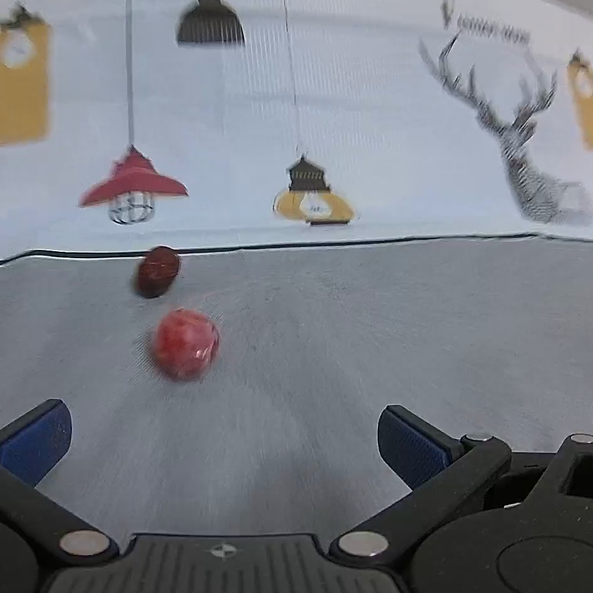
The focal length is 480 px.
Q1. the red fruit seen at (185, 341), width
[mm]
A1. 31 mm

Q2. Estimate how far from the lens the grey cloth seen at (526, 341) is. [mm]
A2. 253 mm

Q3. The red fruit seen at (185, 341) to the grey cloth seen at (526, 341), how far? [mm]
A3. 209 mm

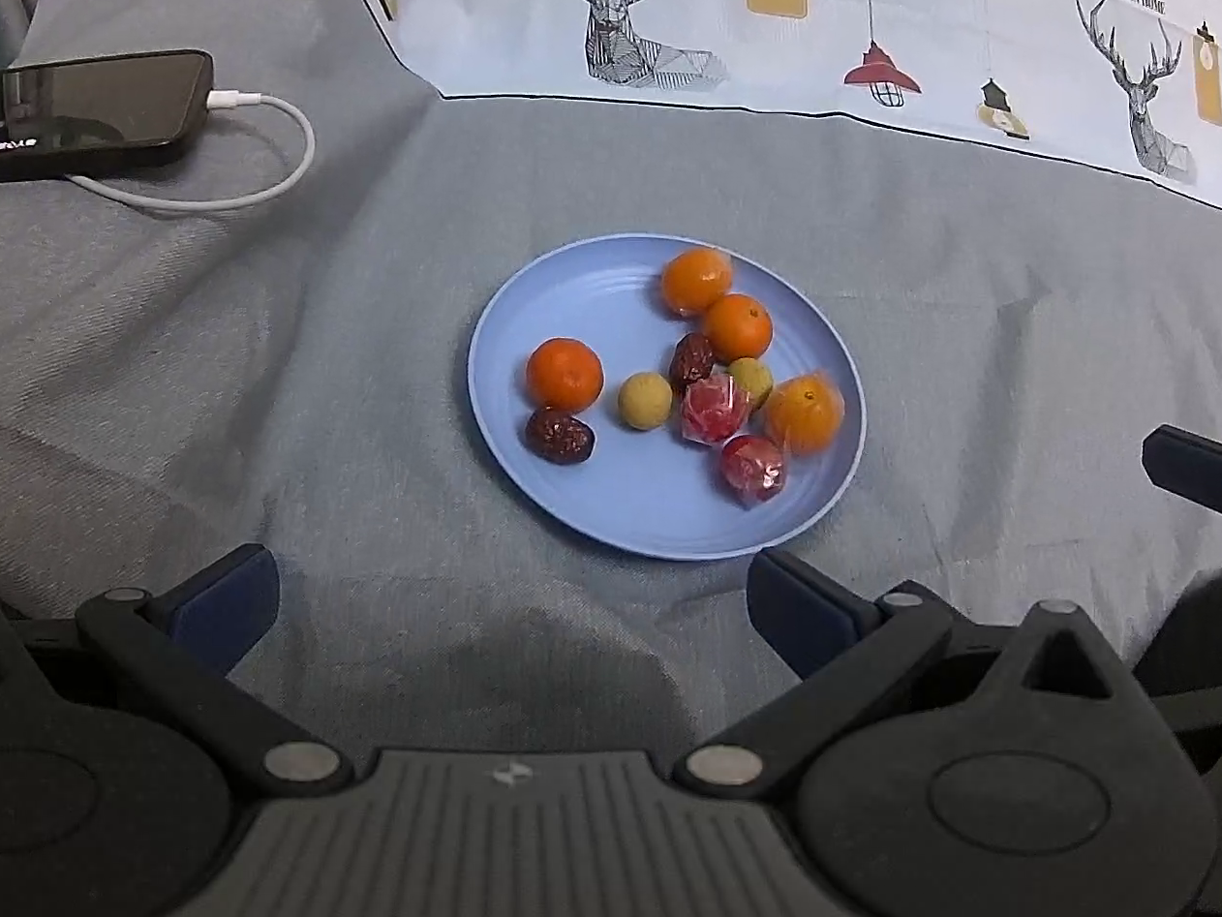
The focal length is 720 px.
Q4. the orange seen at (562, 372), width
[mm]
A4. 37 mm

Q5. Estimate how far from the lens the blue plate seen at (647, 494) is. [mm]
A5. 330 mm

Q6. The black phone seen at (109, 113) to the orange seen at (562, 372), how far? [mm]
A6. 235 mm

